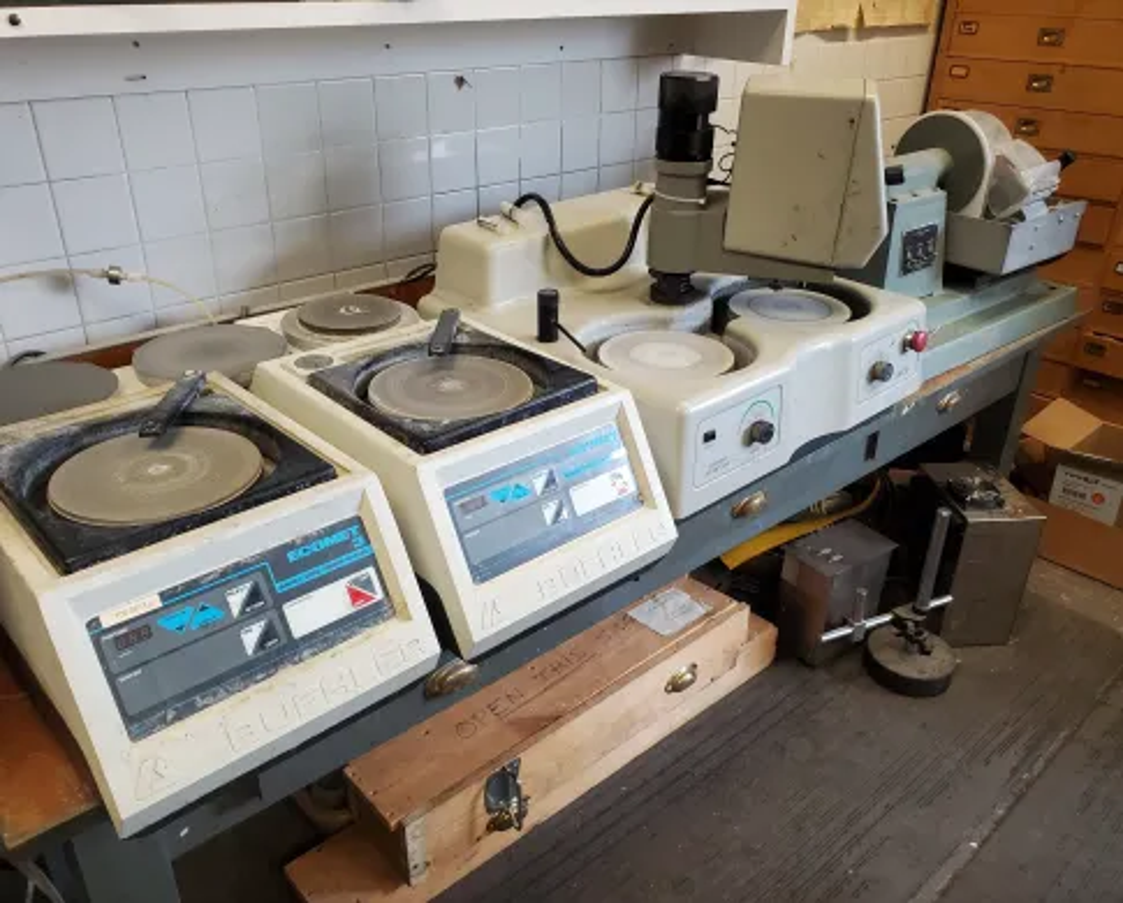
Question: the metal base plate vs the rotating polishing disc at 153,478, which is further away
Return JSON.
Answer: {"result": "metal base plate"}

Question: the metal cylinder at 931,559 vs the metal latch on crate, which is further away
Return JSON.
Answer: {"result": "metal cylinder"}

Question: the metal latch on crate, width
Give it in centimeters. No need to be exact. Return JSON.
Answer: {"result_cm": 6}

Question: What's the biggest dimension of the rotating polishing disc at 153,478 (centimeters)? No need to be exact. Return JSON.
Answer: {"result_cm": 21}

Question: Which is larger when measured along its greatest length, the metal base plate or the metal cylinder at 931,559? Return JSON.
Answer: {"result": "metal cylinder"}

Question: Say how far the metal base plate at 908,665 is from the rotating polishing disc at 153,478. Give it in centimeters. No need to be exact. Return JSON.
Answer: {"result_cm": 136}

